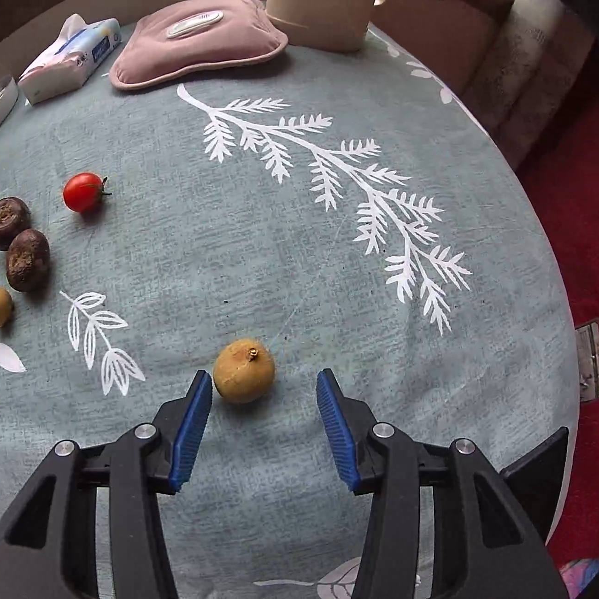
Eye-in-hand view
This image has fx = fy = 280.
Input: After mirroring the image left-to-right, would the tan round fruit seen at [244, 365] sit to the right or left of the cherry tomato seen at [83, 190]?
Output: left
Input: If the tan round fruit seen at [244, 365] were pushed straight toward the cherry tomato seen at [83, 190], which way would it move from the camera's view, left or right?
Output: left
